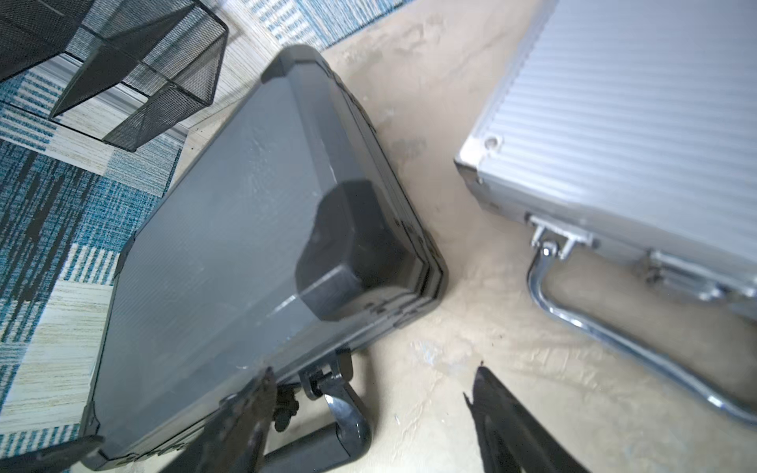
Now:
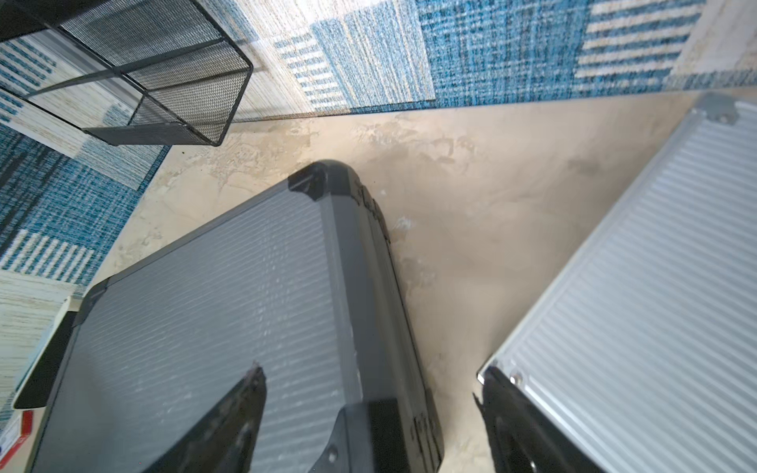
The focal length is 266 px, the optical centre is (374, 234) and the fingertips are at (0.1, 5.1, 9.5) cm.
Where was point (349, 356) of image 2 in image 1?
[322, 161]
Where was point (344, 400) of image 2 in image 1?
[321, 194]
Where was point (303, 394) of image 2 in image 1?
[289, 211]
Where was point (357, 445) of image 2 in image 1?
[335, 216]
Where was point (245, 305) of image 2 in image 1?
[239, 185]
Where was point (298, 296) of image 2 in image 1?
[278, 149]
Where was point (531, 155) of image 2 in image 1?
out of view
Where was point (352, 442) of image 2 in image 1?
[331, 216]
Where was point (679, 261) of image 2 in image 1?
out of view
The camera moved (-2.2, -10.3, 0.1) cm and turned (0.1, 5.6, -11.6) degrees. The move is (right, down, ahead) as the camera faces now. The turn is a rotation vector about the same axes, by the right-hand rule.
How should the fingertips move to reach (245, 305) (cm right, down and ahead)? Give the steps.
In image 1: (239, 185)
Lens distortion: small
With the camera's turn undone = (239, 185) rotated by (-0.1, -5.6, 11.6) degrees = (218, 153)
Parallax in y = 153 − 305 = -152 px
Pixels from centre = 153 − 234 = -81 px
Depth = (focal length × move down − pixels from centre × move ahead) / parallax = (266 × (-10.3) − (-81) × 0.1) / (-152) = (-2739.8 − (-8.1)) / (-152) = -2731.7 / (-152) = 18.0 cm
Right of the camera ≈ -8.7 cm
Down from the camera ≈ 4.5 cm
Offset = (right, down, depth) − fingertips = (-8.7, 4.5, 18.0) − (0.1, 5.1, 9.5) = (-8.8, -0.6, 8.5) cm
Between the fingers? no
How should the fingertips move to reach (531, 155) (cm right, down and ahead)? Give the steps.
In image 1: out of view, so can't triangulate
Depth ≈ 25.1 cm
Right of the camera ≈ 14.9 cm
Down from the camera ≈ -7.0 cm
Offset = (right, down, depth) − fingertips = (14.9, -7.0, 25.1) − (0.1, 5.1, 9.5) = (14.8, -12.1, 15.6) cm
Between the fingers? no
